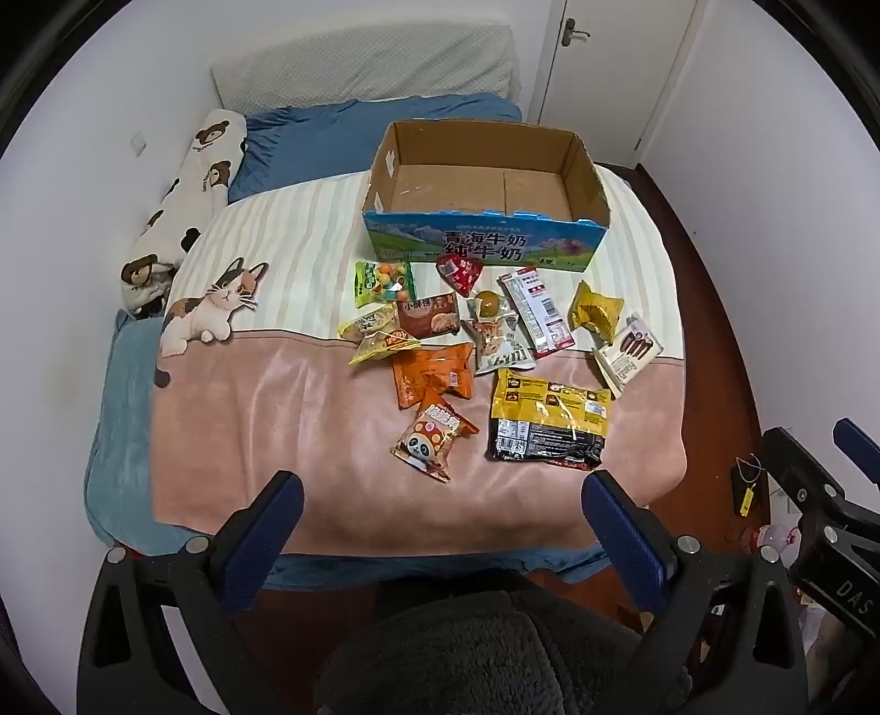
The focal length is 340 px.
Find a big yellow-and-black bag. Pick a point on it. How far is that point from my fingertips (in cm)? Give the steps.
Where the fingertips would meet: pixel (441, 469), depth ≈ 13.1 cm
Big yellow-and-black bag: pixel (548, 421), depth ≈ 50.7 cm
Ahead = object depth - fingertip depth = 50.7 - 13.1 = 37.6 cm
Right of the fingertips ≈ 16.5 cm
Down from the fingertips ≈ 2.8 cm
Total distance = √(ahead² + right² + down²) = √(37.6² + 16.5² + 2.8²) = 41.2 cm
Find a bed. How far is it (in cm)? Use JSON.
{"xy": [286, 242], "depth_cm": 59.4}
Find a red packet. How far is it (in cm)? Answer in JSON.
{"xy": [460, 273], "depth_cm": 57.1}
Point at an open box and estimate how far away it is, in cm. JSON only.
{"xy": [487, 190], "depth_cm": 65.0}
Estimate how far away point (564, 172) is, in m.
0.642
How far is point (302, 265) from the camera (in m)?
0.581
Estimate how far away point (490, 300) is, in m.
0.567
